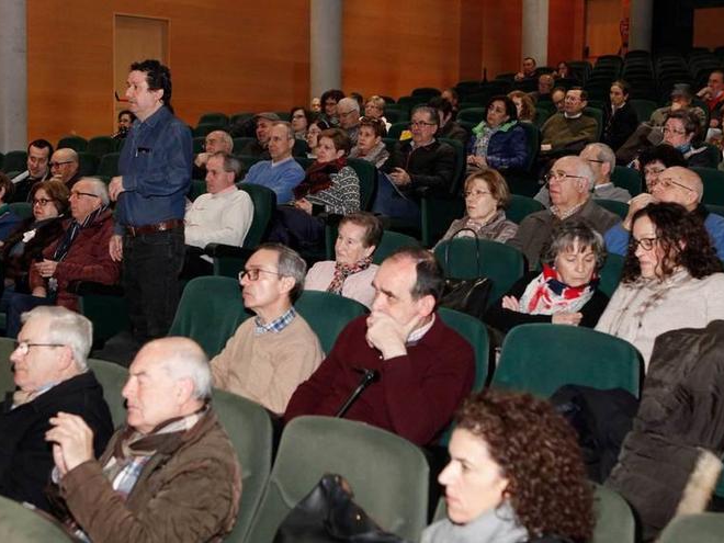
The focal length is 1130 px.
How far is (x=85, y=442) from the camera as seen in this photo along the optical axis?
2.39 metres

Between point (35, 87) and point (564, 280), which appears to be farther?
point (35, 87)

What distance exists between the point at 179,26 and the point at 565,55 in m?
8.55

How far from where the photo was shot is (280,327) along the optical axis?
3.44 m

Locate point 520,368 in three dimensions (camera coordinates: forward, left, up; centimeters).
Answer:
(310, -44, -27)

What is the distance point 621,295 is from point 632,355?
0.64 meters

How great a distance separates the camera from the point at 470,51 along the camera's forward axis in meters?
17.1

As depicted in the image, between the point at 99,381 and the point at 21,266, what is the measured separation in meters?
2.55

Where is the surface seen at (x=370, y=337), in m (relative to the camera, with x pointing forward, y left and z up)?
(2.94, -0.02, -0.17)

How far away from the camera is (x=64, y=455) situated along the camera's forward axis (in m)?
2.36

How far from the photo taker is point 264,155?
785cm

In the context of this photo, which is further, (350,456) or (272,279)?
(272,279)

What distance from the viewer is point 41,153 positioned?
724 centimetres

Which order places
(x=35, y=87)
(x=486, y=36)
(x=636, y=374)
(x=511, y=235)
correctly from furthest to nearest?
(x=486, y=36), (x=35, y=87), (x=511, y=235), (x=636, y=374)

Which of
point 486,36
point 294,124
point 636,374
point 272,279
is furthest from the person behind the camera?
point 486,36

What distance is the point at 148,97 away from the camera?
14.2 feet

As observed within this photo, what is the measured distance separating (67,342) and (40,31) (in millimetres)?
9044

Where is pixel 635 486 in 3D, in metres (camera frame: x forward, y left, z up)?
(2.53, -0.61, -0.48)

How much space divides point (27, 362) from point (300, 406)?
2.45 feet

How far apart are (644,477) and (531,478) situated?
2.56ft

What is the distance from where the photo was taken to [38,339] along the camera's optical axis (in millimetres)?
2920

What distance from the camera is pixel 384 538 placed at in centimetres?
199

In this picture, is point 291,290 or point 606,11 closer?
point 291,290
